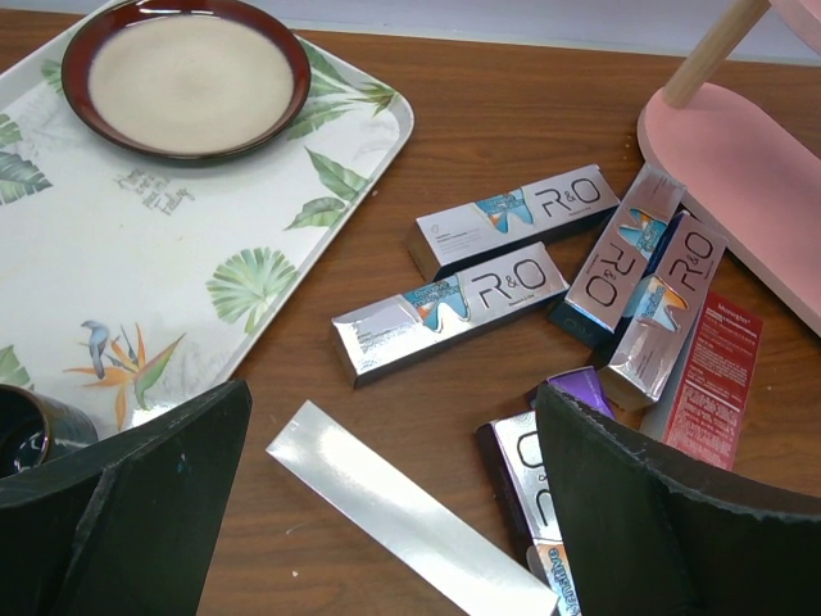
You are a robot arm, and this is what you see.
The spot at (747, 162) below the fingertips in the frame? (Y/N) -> N.
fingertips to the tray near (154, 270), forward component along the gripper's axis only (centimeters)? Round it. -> 20cm forward.
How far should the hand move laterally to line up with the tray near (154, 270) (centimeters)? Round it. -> 19cm left.
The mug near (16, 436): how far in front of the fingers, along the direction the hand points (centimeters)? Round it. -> 7cm or so.
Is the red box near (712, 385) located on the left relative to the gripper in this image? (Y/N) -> N
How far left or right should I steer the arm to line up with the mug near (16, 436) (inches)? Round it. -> I'd say 9in left.
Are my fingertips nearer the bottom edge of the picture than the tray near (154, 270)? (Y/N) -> Y.
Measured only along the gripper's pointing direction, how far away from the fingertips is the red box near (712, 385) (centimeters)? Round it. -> 13cm from the fingertips.
